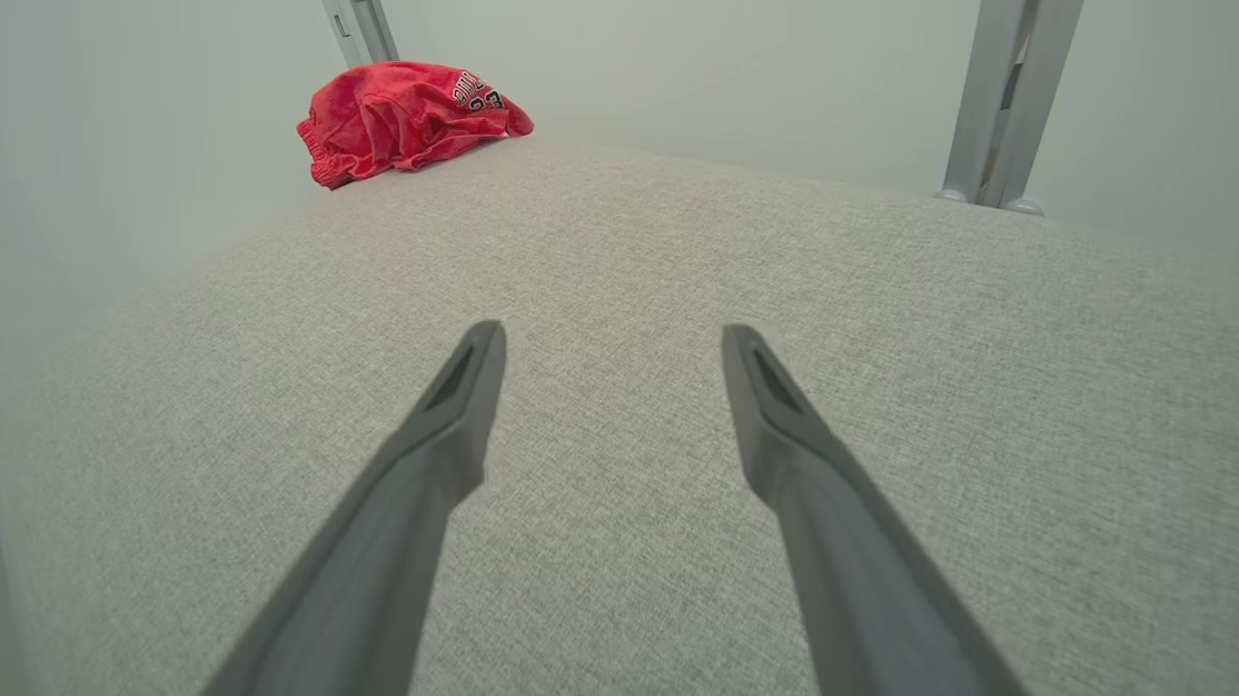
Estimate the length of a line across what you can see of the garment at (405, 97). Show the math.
Actual span ≈ 10.4 cm
Opposite edges: (394, 61), (427, 164)
Apparent span = √((427 − 394)² + (164 − 61)²) = 108 px
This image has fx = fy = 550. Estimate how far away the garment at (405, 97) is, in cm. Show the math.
Distance from the camera = focal length × actual span ÷ apparent span = 550 × 10.4 ÷ 108 = 53.0 cm
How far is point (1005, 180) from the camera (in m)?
0.561
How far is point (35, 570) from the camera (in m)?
0.252
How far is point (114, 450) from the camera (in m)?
0.291
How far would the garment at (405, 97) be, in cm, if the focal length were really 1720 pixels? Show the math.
Distance from the camera = focal length × actual span ÷ apparent span = 1720 × 10.4 ÷ 108 = 165.6 cm
